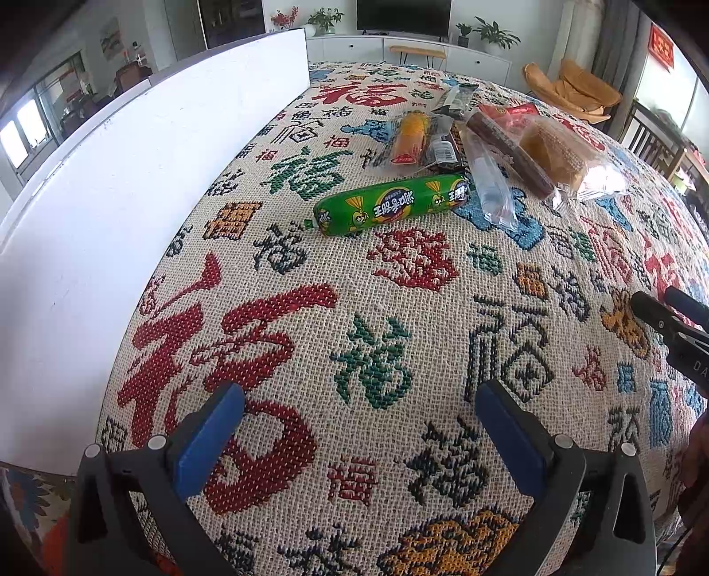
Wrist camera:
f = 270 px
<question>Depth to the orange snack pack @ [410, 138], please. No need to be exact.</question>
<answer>~17 cm</answer>
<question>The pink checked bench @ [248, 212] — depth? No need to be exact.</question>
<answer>Not in the image</answer>
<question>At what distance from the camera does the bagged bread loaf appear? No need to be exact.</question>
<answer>~15 cm</answer>
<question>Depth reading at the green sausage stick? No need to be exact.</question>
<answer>~14 cm</answer>
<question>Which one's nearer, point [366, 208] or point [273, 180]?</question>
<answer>Point [366, 208]</answer>
